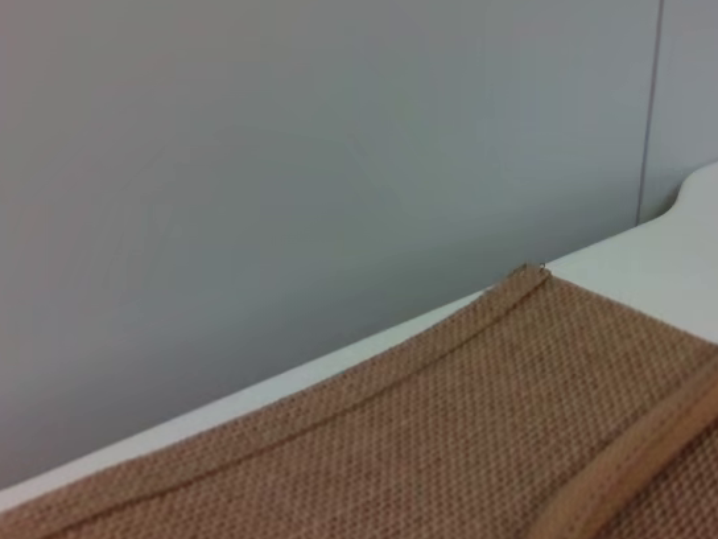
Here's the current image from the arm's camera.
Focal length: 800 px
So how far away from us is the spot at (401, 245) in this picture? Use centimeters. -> 34.7 cm
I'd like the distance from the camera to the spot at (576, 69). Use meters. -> 0.352 m
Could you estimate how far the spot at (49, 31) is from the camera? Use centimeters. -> 24.5 cm
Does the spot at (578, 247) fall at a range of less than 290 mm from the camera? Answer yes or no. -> No
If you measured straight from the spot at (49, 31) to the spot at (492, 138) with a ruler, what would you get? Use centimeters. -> 18.2 cm
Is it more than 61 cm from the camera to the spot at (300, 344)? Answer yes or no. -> No
